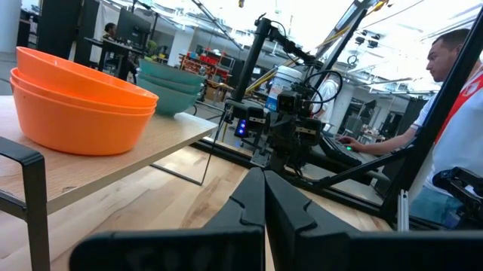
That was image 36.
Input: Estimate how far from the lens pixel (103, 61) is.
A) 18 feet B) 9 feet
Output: B
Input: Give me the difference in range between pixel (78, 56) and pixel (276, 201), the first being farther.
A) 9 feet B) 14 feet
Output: A
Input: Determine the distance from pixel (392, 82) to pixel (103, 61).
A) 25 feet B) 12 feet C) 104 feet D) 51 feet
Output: B
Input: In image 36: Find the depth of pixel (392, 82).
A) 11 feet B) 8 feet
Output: A
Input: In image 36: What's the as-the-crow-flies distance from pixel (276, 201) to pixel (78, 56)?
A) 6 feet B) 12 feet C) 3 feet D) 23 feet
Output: B
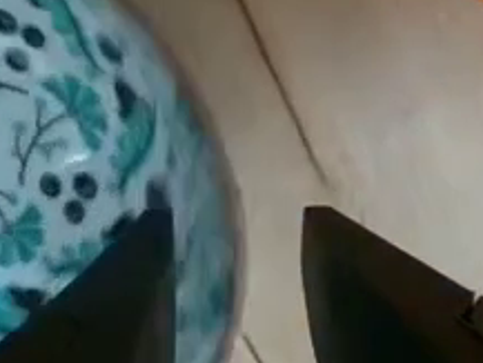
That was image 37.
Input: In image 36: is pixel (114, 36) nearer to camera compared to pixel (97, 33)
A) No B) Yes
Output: B
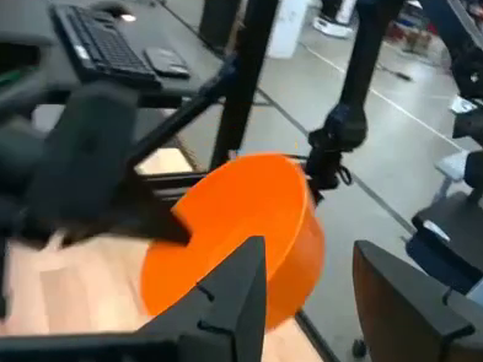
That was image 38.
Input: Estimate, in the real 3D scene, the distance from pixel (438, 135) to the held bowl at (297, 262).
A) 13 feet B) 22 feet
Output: A
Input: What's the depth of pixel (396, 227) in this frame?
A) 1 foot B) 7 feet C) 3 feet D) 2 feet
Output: B
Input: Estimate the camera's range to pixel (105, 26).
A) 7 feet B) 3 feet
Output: B
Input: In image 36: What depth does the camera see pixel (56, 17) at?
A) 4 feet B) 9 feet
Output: B
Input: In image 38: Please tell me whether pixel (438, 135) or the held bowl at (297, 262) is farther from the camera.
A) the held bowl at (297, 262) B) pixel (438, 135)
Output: B
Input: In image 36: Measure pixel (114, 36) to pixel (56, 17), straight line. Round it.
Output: 3 feet
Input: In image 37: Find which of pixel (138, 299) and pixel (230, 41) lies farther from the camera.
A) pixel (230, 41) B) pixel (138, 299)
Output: A
